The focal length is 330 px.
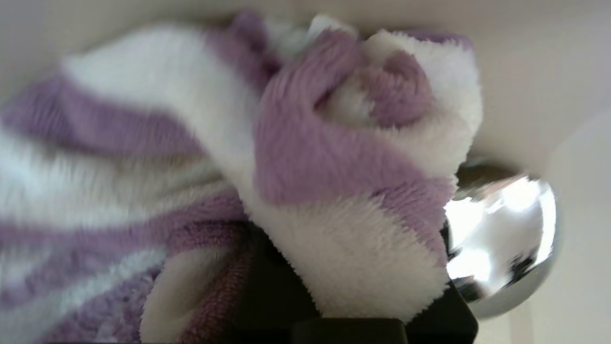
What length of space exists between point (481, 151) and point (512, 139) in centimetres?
1.4

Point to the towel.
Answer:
(333, 144)

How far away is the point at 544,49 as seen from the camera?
13.1 centimetres

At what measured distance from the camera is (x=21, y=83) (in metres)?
0.126

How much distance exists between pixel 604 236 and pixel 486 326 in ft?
0.219

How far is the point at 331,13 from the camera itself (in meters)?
0.123

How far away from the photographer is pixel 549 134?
139 mm

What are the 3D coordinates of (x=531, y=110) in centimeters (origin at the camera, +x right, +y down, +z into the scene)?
(9.4, -2.6, 13.7)

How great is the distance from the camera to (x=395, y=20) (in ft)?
0.421

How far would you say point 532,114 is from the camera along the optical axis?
0.138 m

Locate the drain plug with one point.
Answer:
(503, 237)

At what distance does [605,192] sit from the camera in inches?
5.67

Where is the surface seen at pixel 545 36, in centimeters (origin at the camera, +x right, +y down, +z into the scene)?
(9.4, -5.3, 13.0)

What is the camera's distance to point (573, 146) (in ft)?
0.460

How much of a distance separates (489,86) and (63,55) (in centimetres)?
16.7

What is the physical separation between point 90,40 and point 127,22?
0.053 feet
